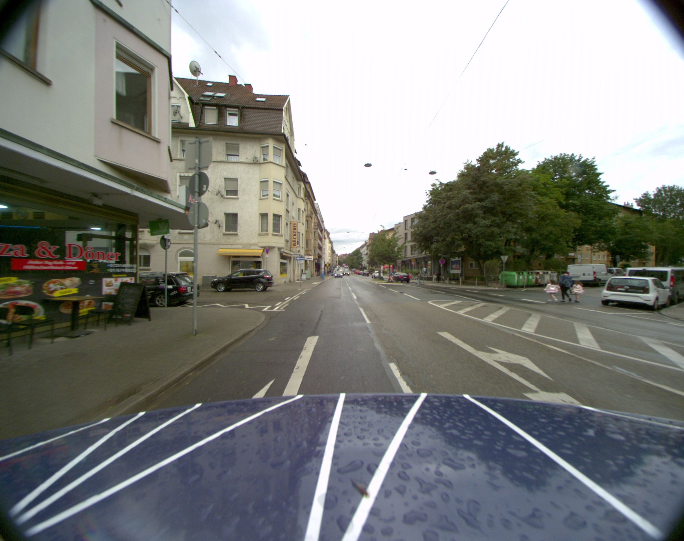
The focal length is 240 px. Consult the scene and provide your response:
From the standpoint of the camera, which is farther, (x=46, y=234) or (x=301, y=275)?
(x=301, y=275)

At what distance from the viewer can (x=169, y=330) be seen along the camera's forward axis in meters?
6.29

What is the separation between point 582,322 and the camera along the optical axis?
322 inches

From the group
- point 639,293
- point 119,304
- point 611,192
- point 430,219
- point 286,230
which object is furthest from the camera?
point 611,192

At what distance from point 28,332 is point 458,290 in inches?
910

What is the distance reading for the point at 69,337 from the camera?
4823 millimetres

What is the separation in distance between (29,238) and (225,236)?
14.5 m

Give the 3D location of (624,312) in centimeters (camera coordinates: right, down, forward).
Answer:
(1272, 177, 1087)

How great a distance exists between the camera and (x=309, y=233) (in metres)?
40.2

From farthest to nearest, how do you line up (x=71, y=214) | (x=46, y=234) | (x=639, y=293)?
1. (x=639, y=293)
2. (x=46, y=234)
3. (x=71, y=214)

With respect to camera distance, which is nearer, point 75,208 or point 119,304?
point 75,208

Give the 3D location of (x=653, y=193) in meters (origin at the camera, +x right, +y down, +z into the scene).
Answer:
(76.32, -19.46, 59.08)

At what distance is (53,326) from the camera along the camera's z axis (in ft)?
15.8

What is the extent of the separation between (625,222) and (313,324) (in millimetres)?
57785

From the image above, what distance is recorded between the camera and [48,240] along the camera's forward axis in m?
7.42

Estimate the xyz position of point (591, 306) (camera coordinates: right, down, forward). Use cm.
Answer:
(1268, 171, 1227)

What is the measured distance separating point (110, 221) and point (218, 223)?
1666cm

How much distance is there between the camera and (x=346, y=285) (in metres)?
26.0

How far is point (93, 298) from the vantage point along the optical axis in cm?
561

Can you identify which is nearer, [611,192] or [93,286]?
[93,286]

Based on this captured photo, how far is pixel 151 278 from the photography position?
10.9 metres

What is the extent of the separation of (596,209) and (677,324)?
39.1 m

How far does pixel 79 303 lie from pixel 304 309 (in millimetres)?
6579
